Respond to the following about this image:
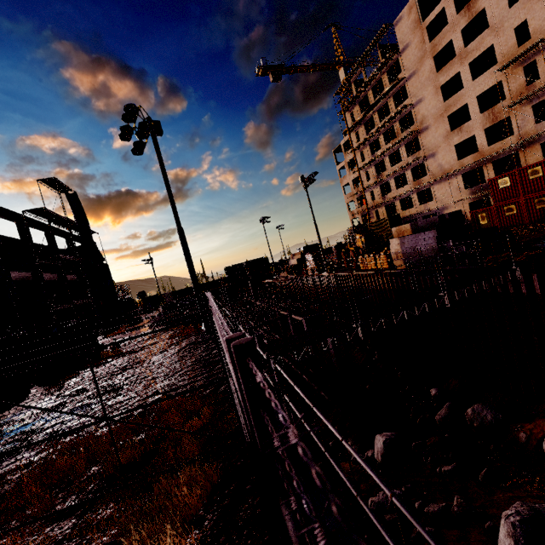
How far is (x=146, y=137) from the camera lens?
1314cm

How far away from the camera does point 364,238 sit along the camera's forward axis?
2608 centimetres

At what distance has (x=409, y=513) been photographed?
61.2 inches

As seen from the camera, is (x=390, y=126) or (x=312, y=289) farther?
(x=390, y=126)

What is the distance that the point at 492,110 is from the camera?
3162cm

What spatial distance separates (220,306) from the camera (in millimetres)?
18000

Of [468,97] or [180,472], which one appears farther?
[468,97]

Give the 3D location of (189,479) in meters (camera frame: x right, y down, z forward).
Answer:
(-1.23, 3.08, 4.05)

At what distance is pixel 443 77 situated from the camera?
35.9m

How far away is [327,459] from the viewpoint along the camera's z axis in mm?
3965

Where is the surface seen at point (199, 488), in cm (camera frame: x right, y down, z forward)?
(-100, 296, 374)

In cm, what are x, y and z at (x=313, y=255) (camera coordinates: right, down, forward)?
(517, -219, 3412)

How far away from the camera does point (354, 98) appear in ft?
167

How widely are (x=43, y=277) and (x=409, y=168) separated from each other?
164 ft

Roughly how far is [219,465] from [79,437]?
4608 mm

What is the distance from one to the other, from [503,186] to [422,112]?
827 inches

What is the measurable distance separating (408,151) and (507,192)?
2347cm

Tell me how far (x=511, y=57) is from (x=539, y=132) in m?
9.14

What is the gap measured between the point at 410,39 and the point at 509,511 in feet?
173

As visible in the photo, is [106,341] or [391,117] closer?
[106,341]

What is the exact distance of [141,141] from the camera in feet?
44.7

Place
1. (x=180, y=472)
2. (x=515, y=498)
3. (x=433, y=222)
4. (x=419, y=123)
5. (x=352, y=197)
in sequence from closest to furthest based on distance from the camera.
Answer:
(x=180, y=472), (x=515, y=498), (x=433, y=222), (x=419, y=123), (x=352, y=197)

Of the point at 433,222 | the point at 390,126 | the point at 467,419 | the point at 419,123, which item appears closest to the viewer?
the point at 467,419
